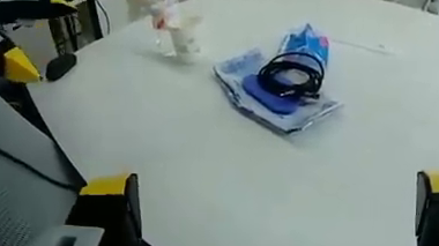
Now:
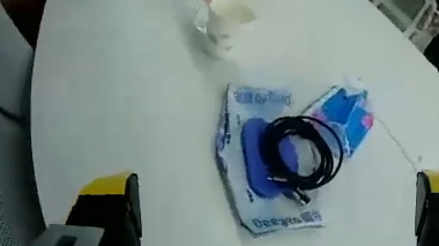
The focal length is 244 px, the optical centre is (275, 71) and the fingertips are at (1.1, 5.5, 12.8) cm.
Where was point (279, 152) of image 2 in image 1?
[278, 81]
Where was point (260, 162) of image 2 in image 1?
[269, 94]
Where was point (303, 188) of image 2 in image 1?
[309, 91]
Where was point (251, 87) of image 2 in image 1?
[229, 59]
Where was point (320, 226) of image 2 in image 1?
[339, 107]
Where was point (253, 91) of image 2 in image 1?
[233, 62]
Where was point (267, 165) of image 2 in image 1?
[275, 93]
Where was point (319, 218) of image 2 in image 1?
[335, 103]
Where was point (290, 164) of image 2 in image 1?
[289, 83]
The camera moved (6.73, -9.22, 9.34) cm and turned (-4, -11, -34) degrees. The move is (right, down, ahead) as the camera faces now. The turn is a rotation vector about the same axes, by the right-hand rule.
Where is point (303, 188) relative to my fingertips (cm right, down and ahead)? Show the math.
Same point in image 1: (309, 91)
Lens distortion: too large to triangulate
Estimated depth: about 27.5 cm
Right of the camera: about 3.4 cm
Down from the camera: about 14.5 cm
From the fingertips = (right, down, depth) - fingertips = (3.4, 14.5, 27.5) - (1.1, 5.5, 12.8) = (2.3, 9.0, 14.7) cm
Between the fingers? no
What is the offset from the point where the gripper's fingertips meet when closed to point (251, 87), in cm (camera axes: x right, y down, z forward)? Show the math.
Same point in image 1: (229, 59)
Lens distortion: small
With the camera's turn undone = (229, 59) rotated by (4, 11, 34) degrees = (293, 33)
Disparity in y = 33 - 87 = -54 px
Pixels from centre = 33 - 71 = -38 px
Depth = (focal length * move down - pixels from centre * move ahead) / disparity = (244 * (-9.22) - (-38) * 9.34) / (-54) = (-2249.68 - (-354.92)) / (-54) = -1894.76 / (-54) = 35.1 cm
Right of the camera = (x - centre x) * depth / focal length = (251 - 275) * 35.1 / 244 = -3.5 cm
Down from the camera = (y - centre y) * depth / focal length = (87 - 71) * 35.1 / 244 = 2.3 cm
From the fingertips = (right, down, depth) - fingertips = (-3.5, 2.3, 35.1) - (1.1, 5.5, 12.8) = (-4.6, -3.2, 22.3) cm
Between the fingers? no
